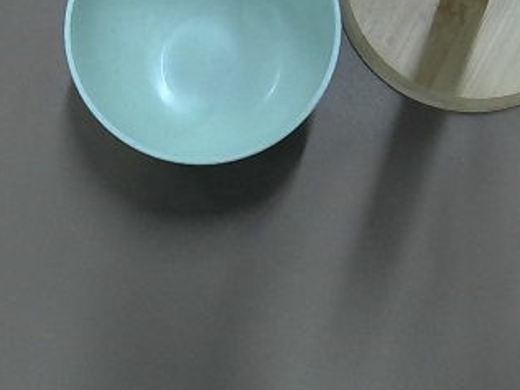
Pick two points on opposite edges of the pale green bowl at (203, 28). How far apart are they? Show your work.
Actual size ~ 13.4 cm
Edges: (64, 40), (338, 19)
Size in pixels = sqrt((338 - 64)**2 + (40 - 19)**2) = 275 px
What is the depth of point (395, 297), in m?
0.410
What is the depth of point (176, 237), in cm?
41.8
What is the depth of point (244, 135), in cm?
40.0
